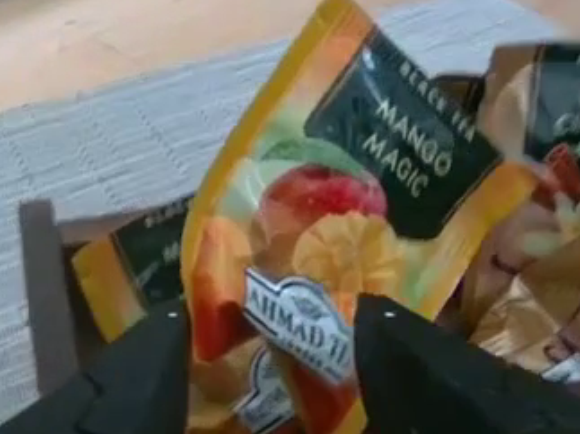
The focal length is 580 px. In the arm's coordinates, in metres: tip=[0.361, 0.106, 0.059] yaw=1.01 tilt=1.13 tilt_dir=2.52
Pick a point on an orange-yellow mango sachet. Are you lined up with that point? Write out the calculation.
Orange-yellow mango sachet: pixel (325, 266)
Spot straight below the gripper: (266, 311)
Error right in the image: about 0.009 m
Error up in the image: about 0.003 m
Image right, in the arm's axes = (cos(yaw), sin(yaw)) = (cos(1.01), sin(1.01)) = (0.532, 0.847)
Image up, in the arm's axes = (-sin(yaw), cos(yaw)) = (-0.847, 0.532)
Move = error right * image right + error up * image up = 0.009 * (0.532, 0.847) + 0.003 * (-0.847, 0.532) = (0.002, 0.009) m
Goal = tip + move = (0.361, 0.106) + (0.002, 0.009) = (0.363, 0.115) m
Length of the move = sqrt(0.002^2 + 0.009^2) = 0.009 m
Lined up (within 0.02 m)? 0.009 < 0.02, so yes
